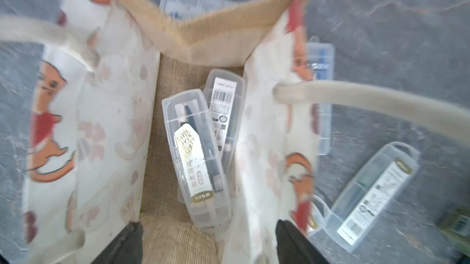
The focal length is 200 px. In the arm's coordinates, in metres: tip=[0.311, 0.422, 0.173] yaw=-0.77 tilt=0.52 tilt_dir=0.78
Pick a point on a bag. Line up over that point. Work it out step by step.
Bag: pixel (101, 179)
Spot straight below the gripper: (210, 181)
Gap right in the picture ≈ -0.090 m
Gap up in the picture ≈ 0.008 m
Picture right, in the arm's axes = (cos(yaw), sin(yaw)) = (cos(-0.77), sin(-0.77)) = (0.718, -0.696)
Picture up, in the arm's axes = (-sin(yaw), cos(yaw)) = (0.696, 0.718)
Move = gap right × picture right + gap up × picture up = -0.090 × (0.718, -0.696) + 0.008 × (0.696, 0.718) = (-0.059, 0.068) m
Goal = tip + move = (0.311, 0.422) + (-0.059, 0.068) = (0.252, 0.490) m
Distance to move = √((-0.059)² + 0.068²) = 0.090 m
Already lined up (within 0.02 m)? 0.090 ≥ 0.02, so no
